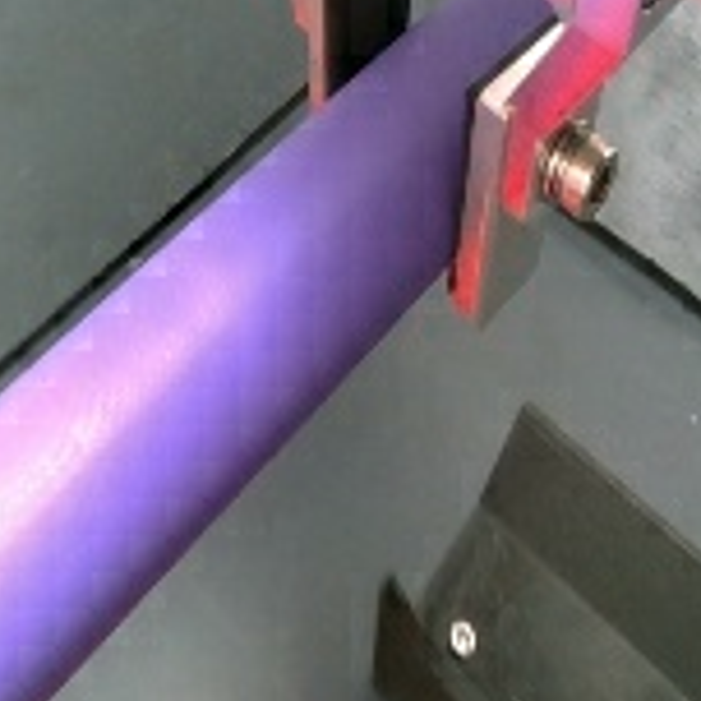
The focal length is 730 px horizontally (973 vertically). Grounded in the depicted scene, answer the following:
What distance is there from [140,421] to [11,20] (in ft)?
0.936

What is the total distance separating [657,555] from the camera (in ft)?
0.936

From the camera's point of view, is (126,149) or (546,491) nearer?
(546,491)

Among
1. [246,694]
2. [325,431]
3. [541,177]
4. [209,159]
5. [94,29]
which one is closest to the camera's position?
[541,177]

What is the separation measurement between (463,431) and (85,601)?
24.4cm

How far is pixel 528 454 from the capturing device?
309mm

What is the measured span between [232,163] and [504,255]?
0.298 m

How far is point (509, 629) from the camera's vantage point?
0.296 m

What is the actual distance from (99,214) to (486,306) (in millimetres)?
274

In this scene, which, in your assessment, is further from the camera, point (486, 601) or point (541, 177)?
point (486, 601)

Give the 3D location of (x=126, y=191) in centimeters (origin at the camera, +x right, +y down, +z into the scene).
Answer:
(-11.7, -6.3, 38.2)

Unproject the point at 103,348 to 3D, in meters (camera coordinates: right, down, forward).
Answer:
(-0.043, 0.000, 0.127)

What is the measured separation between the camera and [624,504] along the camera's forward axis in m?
0.291

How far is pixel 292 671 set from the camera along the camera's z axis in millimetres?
294

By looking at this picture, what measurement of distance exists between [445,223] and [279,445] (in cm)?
4.9

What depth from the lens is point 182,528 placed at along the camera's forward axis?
5.17 inches

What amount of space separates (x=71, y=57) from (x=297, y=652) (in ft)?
0.798

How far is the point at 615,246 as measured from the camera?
401mm

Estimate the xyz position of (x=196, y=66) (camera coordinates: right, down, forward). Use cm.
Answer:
(-8.5, -11.8, 40.2)

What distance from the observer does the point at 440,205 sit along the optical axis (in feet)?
0.495

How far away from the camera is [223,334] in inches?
5.12

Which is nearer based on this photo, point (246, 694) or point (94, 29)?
point (246, 694)

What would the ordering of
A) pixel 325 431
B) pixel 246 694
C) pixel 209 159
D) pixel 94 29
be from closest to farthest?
pixel 246 694 → pixel 325 431 → pixel 94 29 → pixel 209 159
